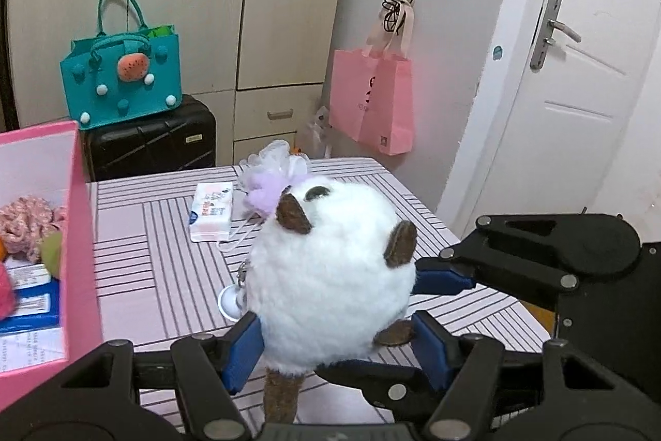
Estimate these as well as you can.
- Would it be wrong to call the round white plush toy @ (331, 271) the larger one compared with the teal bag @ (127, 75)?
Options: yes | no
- yes
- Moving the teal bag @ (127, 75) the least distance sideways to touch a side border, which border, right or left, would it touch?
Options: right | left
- left
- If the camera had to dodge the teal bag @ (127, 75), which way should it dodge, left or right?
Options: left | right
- right
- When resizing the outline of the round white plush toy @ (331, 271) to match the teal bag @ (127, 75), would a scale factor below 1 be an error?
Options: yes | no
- yes
